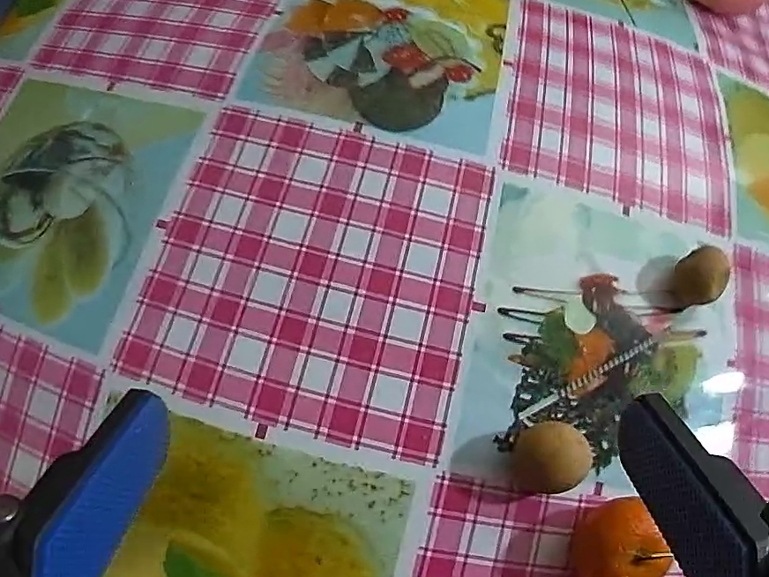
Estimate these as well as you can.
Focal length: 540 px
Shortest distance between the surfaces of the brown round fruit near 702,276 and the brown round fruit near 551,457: 3.3 inches
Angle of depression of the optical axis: 70°
